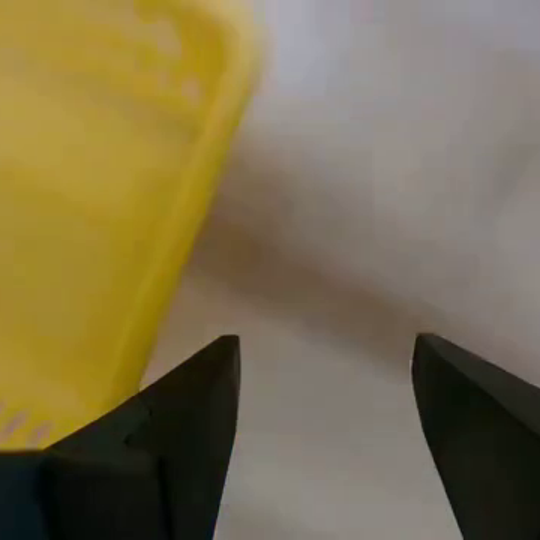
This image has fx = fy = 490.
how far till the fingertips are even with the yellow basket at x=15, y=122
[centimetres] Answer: 4.3 centimetres or so.
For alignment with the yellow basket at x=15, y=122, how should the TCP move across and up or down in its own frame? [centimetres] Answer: Go 8.3 centimetres to the left and 4.7 centimetres up.
